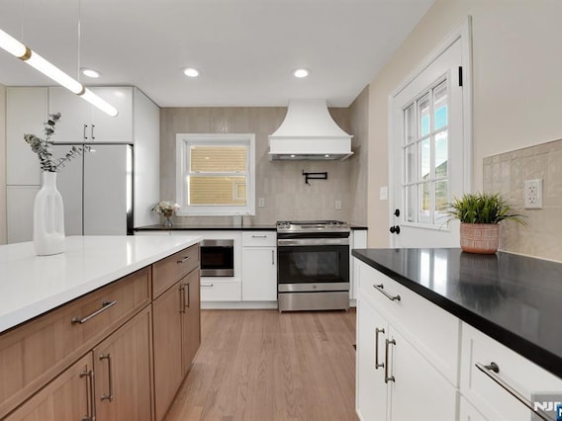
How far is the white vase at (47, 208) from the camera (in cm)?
128.4
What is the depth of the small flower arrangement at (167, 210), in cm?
351.4
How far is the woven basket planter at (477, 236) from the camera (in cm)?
126.7
